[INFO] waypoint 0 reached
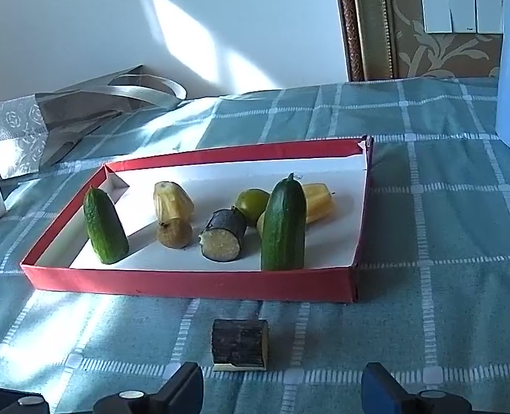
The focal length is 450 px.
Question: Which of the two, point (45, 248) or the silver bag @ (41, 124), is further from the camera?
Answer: the silver bag @ (41, 124)

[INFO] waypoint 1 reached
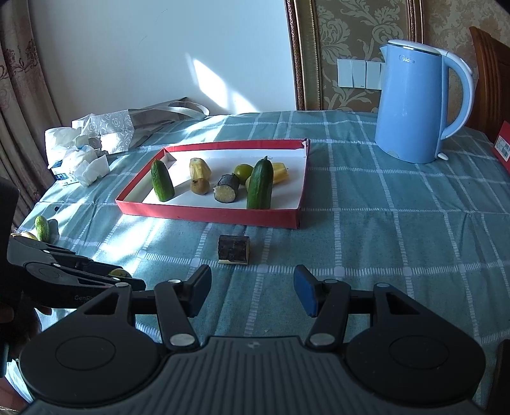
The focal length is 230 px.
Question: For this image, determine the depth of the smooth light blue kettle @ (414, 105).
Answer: 326 mm

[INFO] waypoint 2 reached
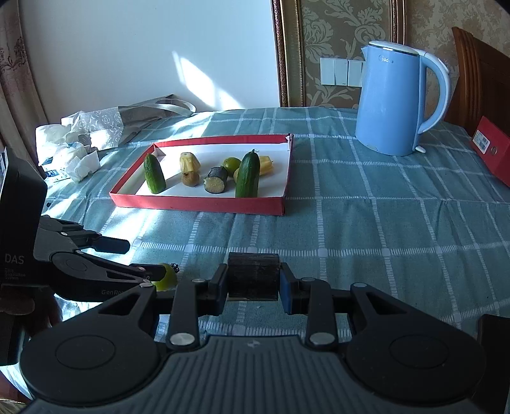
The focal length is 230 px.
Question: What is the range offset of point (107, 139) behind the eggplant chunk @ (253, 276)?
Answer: 452 mm

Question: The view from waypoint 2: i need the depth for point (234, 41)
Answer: 651 mm

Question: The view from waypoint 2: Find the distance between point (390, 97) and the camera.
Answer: 367 mm

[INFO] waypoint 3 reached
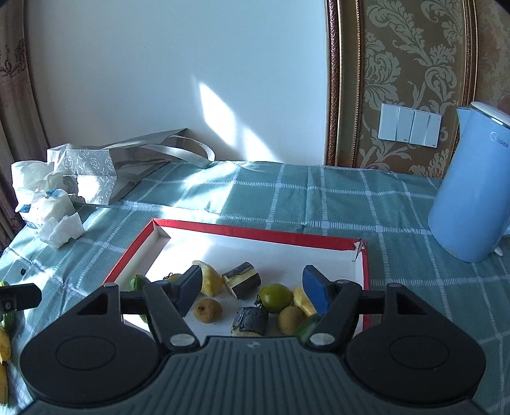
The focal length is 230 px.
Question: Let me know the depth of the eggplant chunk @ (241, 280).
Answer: 261 mm

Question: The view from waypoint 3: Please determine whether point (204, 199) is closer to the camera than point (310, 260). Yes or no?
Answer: no

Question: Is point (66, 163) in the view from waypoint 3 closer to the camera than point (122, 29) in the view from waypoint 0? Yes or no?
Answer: yes

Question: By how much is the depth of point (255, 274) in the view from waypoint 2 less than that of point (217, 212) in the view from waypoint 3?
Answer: 280 mm

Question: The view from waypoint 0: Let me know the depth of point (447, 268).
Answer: 329 mm

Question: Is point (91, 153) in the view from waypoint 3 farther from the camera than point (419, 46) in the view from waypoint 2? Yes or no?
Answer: no

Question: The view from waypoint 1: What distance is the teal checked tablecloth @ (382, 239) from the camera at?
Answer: 276 mm

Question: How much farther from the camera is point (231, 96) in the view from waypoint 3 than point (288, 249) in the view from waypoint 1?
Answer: 318 mm

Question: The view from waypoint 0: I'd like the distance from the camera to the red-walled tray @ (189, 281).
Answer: 348 mm

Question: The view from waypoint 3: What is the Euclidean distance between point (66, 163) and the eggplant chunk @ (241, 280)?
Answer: 520 mm

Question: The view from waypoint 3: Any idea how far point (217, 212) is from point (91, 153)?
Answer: 311 mm

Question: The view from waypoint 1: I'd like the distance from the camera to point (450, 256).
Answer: 231 mm

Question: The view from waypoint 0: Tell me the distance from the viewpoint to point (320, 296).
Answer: 324 mm

